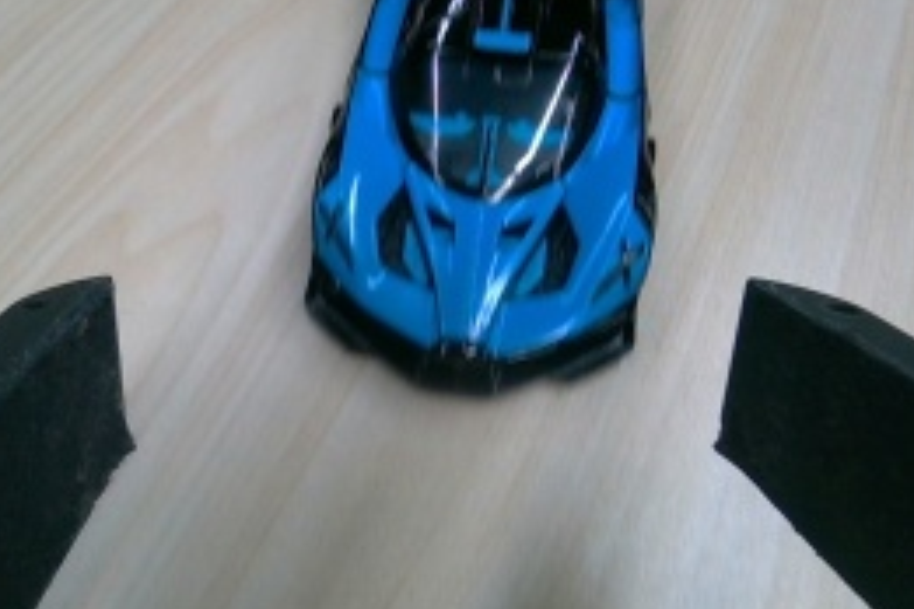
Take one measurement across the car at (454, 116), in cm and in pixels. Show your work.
Actual size ≈ 6.5 cm
Edge pixels: (334, 114), (645, 120)
Size in pixels = √((645 - 334)² + (120 - 114)²) = 311 px
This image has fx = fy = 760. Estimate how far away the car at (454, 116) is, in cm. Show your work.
Depth = focal length · actual size / size in pixels = 760 · 6.5 / 311 = 15.9 cm
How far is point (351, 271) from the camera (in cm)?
14.8
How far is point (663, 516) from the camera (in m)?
0.138
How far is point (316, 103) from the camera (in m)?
0.196
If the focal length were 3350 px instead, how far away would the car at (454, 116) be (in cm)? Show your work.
Depth = focal length · actual size / size in pixels = 3350 · 6.5 / 311 = 70.0 cm
